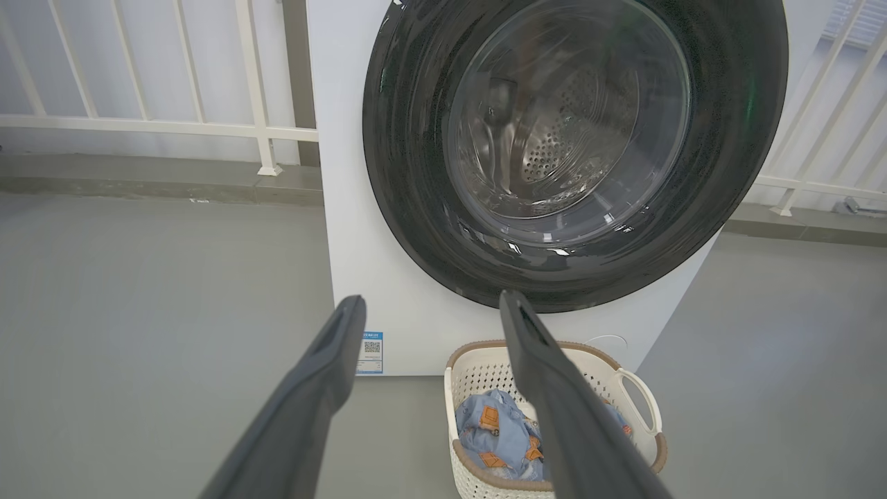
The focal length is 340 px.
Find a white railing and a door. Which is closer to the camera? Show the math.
White railing: pixel (257, 89), depth ≈ 105.2 cm
Door: pixel (415, 208), depth ≈ 41.4 cm
Comparison: 41.4 < 105.2
Closer: door
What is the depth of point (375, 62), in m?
0.330
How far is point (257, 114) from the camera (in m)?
1.101
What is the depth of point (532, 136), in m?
0.451
